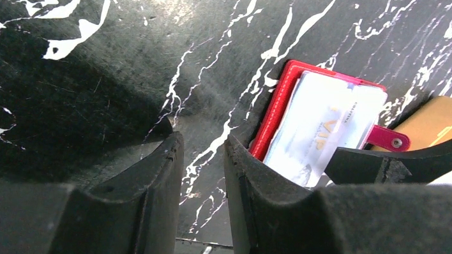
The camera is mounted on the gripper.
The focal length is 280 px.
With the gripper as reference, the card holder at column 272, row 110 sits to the right.
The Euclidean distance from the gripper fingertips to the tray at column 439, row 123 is 33 cm.
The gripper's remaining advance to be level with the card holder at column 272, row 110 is 3 cm.
